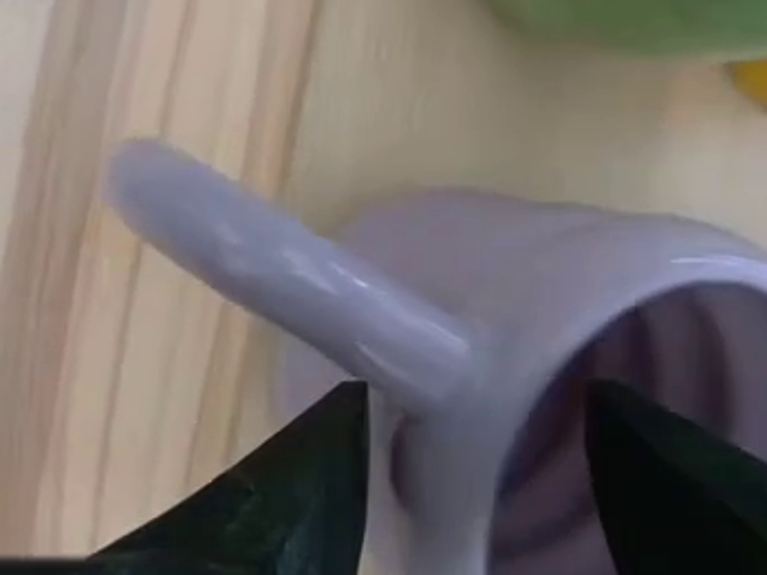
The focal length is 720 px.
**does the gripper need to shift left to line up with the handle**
Yes.

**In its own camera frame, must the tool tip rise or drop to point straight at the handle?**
Up.

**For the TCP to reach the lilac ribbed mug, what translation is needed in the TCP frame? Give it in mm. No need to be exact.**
Left: 2 mm, up: 16 mm and forward: 16 mm.

